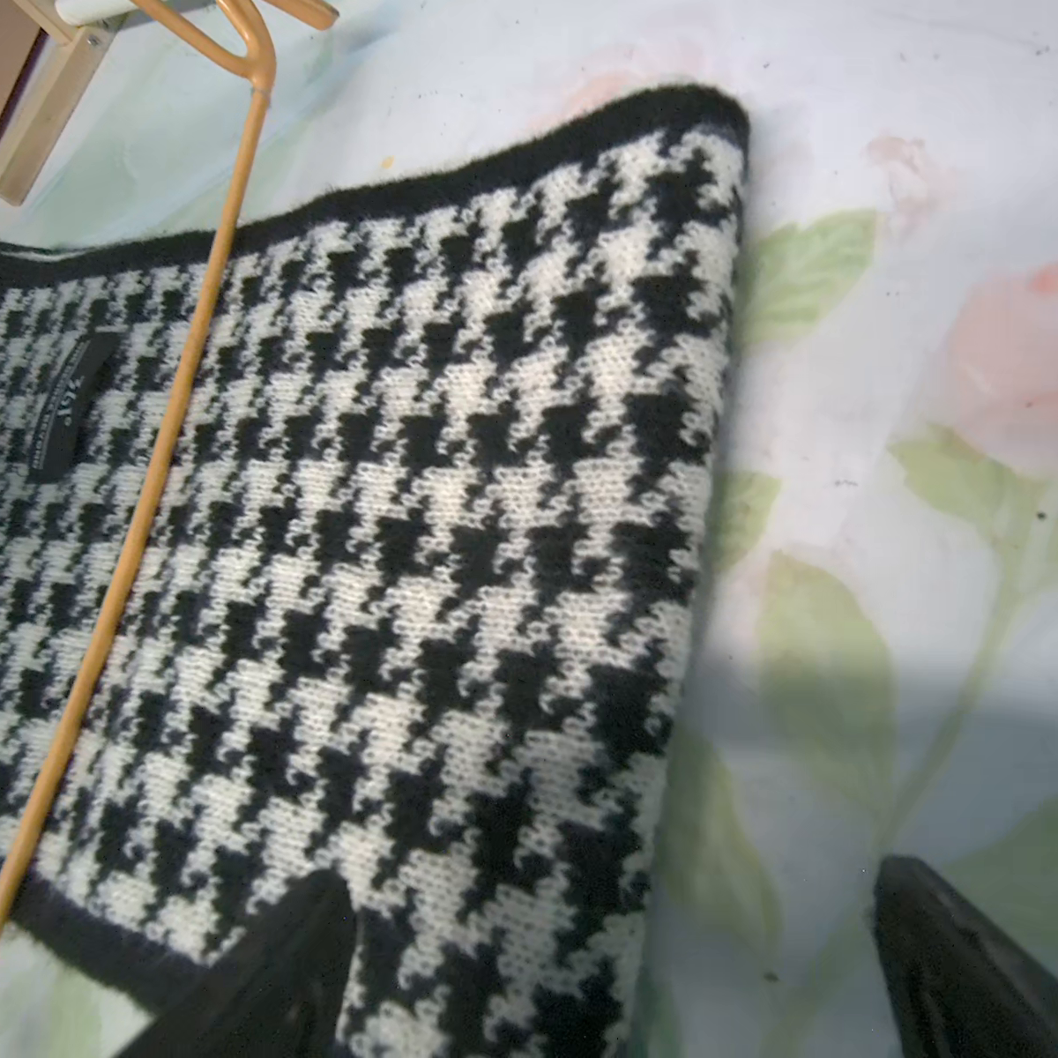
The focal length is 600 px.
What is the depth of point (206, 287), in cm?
20.3
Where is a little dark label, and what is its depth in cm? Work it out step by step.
Position in the image: (75, 376)
Edge pixels: (40, 481), (96, 332)
Size in pixels = √((96 − 40)² + (481 − 332)²) = 159 px
Actual size ≈ 5.6 cm
Distance from the camera = focal length × actual size ÷ size in pixels = 600 × 5.6 ÷ 159 = 21.1 cm
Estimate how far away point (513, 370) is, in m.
0.147
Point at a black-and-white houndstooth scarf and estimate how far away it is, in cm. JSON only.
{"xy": [387, 696], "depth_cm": 13.4}
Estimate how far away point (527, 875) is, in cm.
11.1
